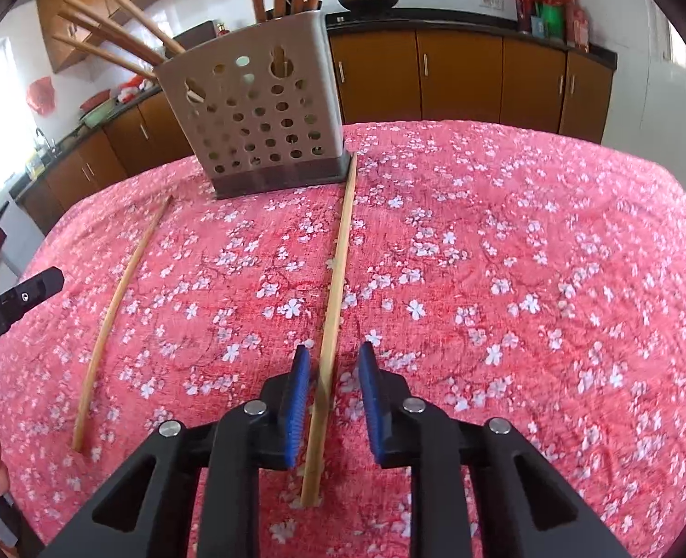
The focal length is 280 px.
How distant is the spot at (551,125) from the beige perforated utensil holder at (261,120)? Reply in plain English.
The distance from the beige perforated utensil holder at (261,120) to the spot at (551,125) is 1632 mm.

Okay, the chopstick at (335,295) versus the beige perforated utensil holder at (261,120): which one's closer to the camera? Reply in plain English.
Of the chopstick at (335,295) and the beige perforated utensil holder at (261,120), the one in front from the camera's view is the chopstick.

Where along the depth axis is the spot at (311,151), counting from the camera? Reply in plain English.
The spot at (311,151) is at a depth of 211 mm.

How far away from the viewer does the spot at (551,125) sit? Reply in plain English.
The z-distance from the camera to the spot at (551,125) is 1051 mm.

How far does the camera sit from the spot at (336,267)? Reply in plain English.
From where the picture was taken, the spot at (336,267) is about 164 mm away.

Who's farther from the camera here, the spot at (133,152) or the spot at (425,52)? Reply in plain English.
Depth comparison of the spot at (133,152) and the spot at (425,52): the farther is the spot at (133,152).

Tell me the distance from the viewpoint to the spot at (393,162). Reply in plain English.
Seen from the camera, the spot at (393,162) lies at a depth of 239 mm.

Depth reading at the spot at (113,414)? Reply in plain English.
From the lens, the spot at (113,414) is about 119 mm away.

